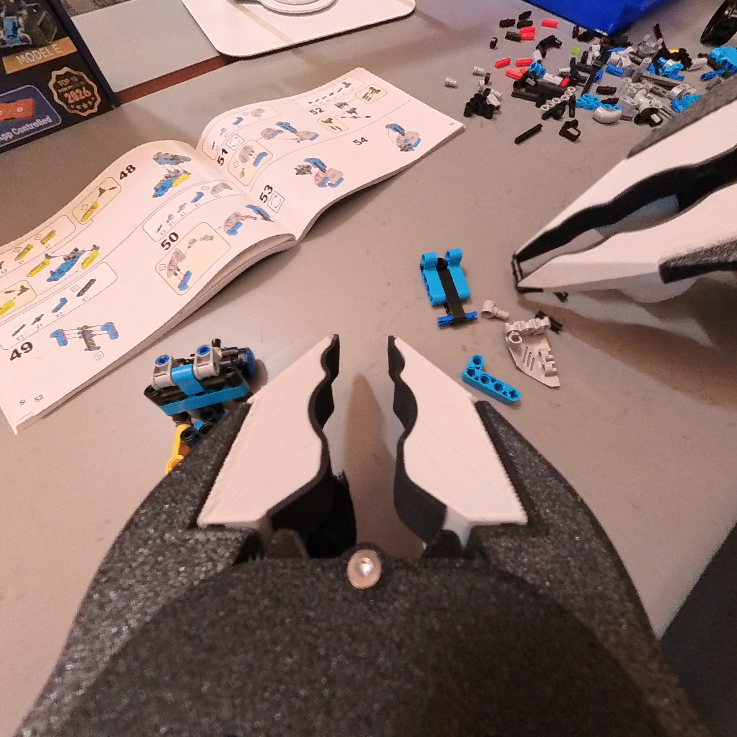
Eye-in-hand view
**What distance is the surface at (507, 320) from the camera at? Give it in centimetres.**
19.1 centimetres.

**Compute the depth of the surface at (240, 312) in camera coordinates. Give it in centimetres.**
19.1 centimetres.

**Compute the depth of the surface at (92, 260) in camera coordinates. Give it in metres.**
0.196 metres.

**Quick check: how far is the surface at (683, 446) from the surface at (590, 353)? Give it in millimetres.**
64 millimetres.

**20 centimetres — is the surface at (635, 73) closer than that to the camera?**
Nope.

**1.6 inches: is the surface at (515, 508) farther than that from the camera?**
Yep.

